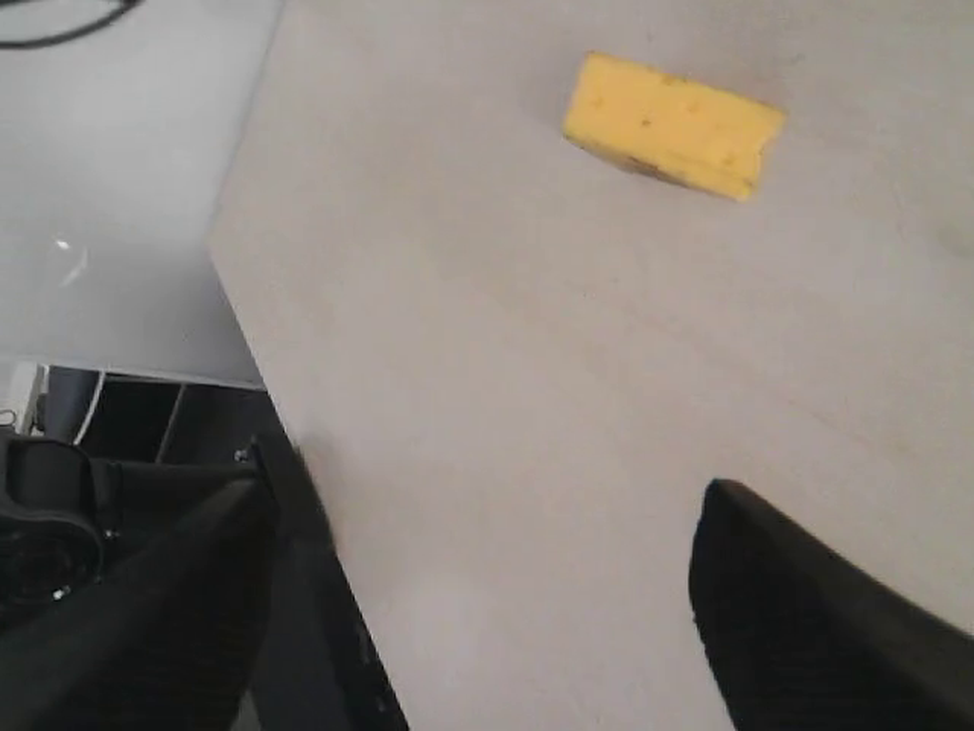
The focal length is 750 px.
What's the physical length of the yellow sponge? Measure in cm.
approx. 7.5 cm
